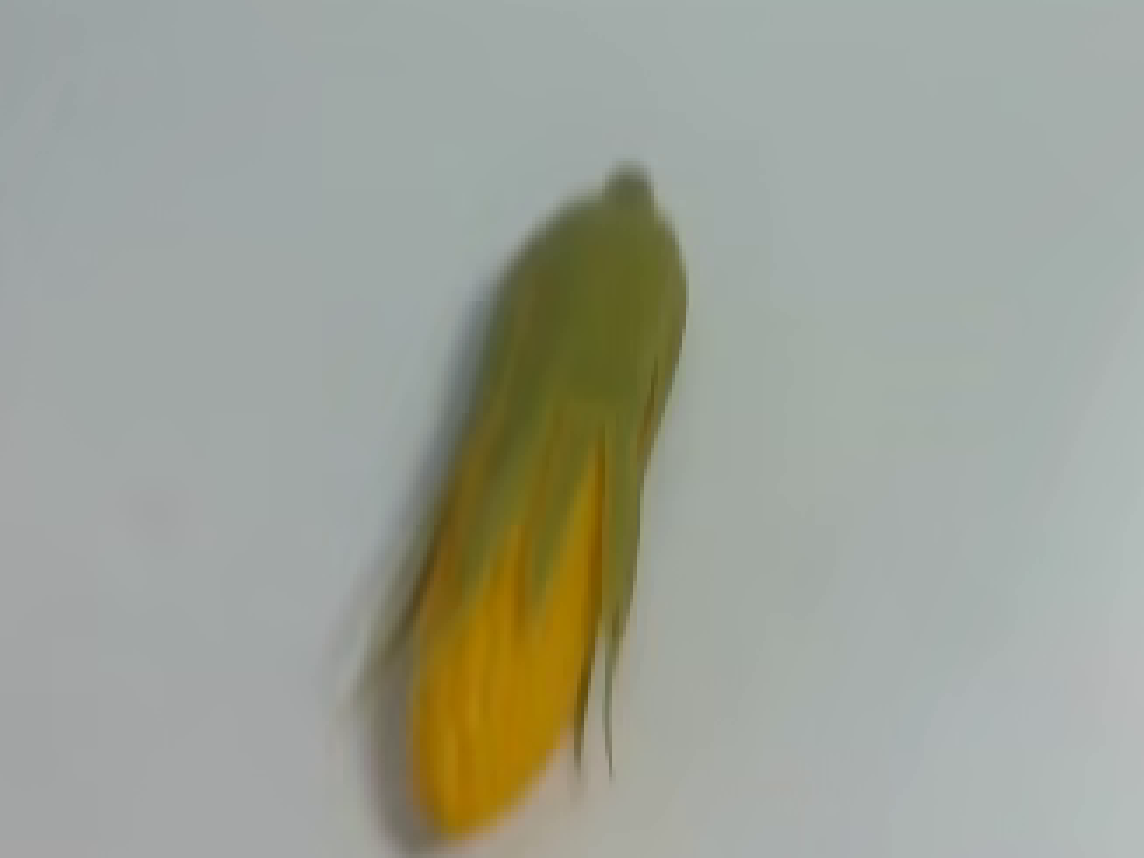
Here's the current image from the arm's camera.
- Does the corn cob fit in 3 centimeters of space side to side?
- No
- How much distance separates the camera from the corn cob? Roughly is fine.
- 48 centimeters
